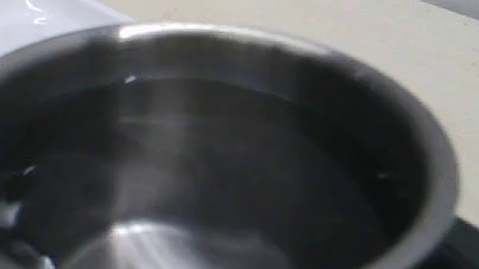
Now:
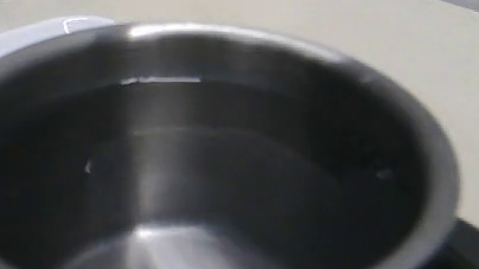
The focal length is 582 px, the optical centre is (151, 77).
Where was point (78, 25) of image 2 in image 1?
out of view
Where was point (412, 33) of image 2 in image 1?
[369, 21]
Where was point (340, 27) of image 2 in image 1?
[301, 13]
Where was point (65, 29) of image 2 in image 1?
out of view
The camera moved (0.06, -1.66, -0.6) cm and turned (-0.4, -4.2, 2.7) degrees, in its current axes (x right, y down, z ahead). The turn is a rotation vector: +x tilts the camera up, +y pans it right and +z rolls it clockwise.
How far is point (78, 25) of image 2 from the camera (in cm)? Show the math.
Match in image 1: out of view, so can't triangulate
Depth by eye ≈ 33.7 cm
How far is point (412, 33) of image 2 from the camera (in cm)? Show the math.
Match in image 1: (369, 21)
Lens distortion: small
With the camera's turn undone = (369, 21) rotated by (0.4, 4.2, -2.7) degrees = (416, 4)
Disparity in y = 4 − 33 = -29 px
Pixels from centre = 4 − 77 = -73 px
Depth = (focal length × move down − pixels from centre × move ahead) / disparity = (582 × (-1.66) − (-73) × (-0.6)) / (-29) = (-966.12 − 43.8) / (-29) = -1009.92 / (-29) = 34.8 cm
